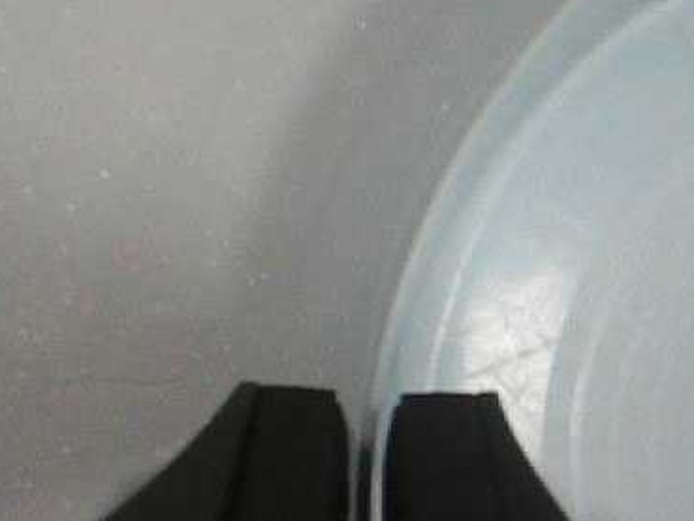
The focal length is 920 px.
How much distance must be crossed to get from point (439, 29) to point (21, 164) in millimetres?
70

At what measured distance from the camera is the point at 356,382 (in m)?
0.156

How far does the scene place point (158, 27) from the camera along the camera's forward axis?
0.143 m

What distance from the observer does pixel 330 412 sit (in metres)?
0.107

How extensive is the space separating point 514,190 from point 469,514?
7.0 cm

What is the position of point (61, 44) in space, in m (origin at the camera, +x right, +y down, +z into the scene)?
(-0.043, -0.032, 0.140)

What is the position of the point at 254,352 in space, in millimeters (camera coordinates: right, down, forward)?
(-15, 15, 152)

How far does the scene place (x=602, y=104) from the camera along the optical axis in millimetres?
149

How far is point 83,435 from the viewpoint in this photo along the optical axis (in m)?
0.146

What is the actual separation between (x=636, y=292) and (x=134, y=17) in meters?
0.092

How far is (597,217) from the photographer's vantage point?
15.0 centimetres

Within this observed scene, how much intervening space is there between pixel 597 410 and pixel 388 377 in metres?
0.037

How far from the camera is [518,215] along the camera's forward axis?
14.8cm

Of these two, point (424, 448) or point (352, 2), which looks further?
point (352, 2)

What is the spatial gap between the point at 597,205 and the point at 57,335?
0.288 feet

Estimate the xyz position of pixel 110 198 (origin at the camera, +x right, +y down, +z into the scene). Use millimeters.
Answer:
(-36, -10, 144)

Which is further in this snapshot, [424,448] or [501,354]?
[501,354]

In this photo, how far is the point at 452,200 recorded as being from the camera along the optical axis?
146mm

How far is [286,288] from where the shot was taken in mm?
152

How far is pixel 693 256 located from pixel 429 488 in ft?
0.268
